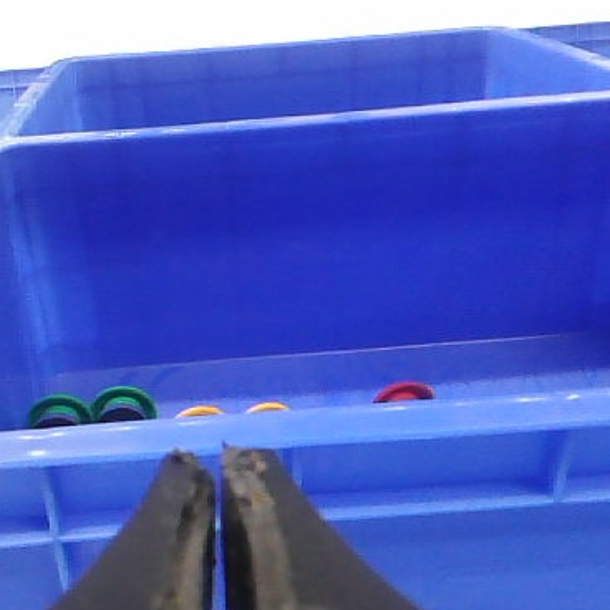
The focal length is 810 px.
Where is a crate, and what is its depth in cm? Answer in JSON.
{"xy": [191, 87], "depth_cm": 76.7}
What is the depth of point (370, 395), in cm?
50.1
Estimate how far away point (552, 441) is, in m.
0.210
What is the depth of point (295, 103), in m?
0.775
